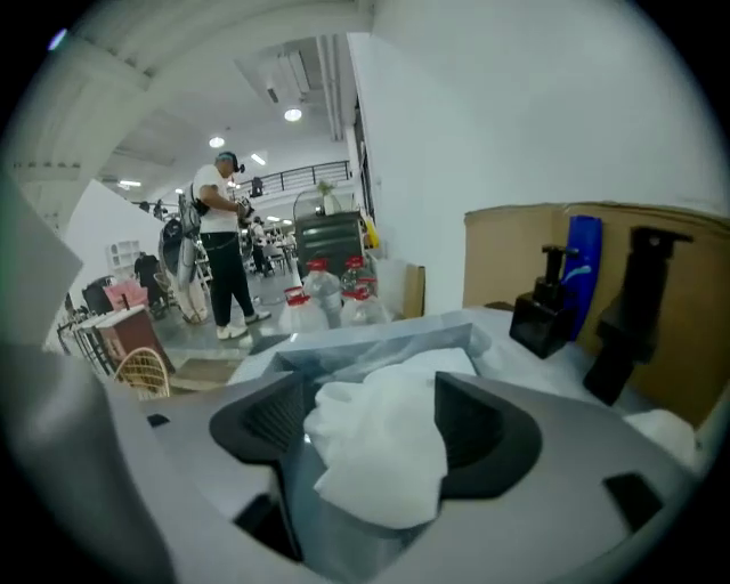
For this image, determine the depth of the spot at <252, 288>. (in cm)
That's 294.6cm.

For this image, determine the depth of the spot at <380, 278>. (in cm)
That's 109.8cm.

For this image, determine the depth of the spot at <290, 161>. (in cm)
That's 495.7cm.

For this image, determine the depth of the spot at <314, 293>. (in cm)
That's 107.0cm.

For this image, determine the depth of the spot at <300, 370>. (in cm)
That's 26.4cm.

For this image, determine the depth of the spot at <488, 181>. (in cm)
That's 33.5cm.

